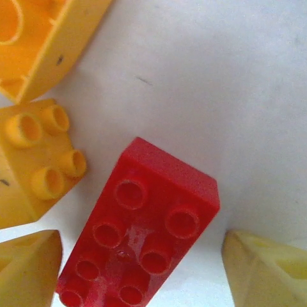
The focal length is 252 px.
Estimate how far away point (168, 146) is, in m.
0.086
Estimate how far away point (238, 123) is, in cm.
7.8
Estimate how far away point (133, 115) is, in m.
0.085
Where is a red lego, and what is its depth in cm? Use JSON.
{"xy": [142, 237], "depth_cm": 7.5}
